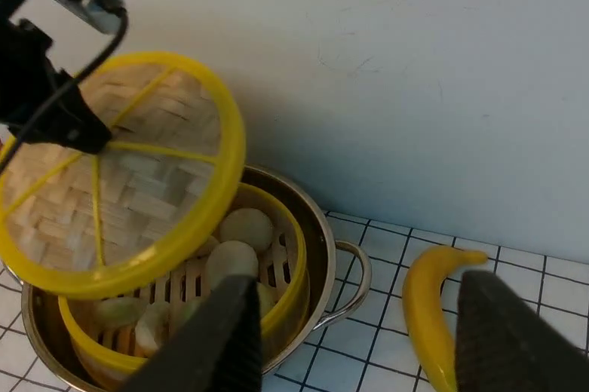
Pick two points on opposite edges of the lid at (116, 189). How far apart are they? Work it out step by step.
Physical size ≈ 22.2 cm
Endpoints: (29, 282), (220, 81)
Size in the image = √((220 - 29)² + (282 - 81)²) = 277 px
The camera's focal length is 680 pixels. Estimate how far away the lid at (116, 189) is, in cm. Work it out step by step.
Distance = focal length × physical size / size in the image = 680 × 22.2 / 277 = 54.5 cm
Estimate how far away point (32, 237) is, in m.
0.527
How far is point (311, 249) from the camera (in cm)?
65.3
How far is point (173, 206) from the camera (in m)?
0.530
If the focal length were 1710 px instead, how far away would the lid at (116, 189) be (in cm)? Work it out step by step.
Distance = focal length × physical size / size in the image = 1710 × 22.2 / 277 = 137.0 cm
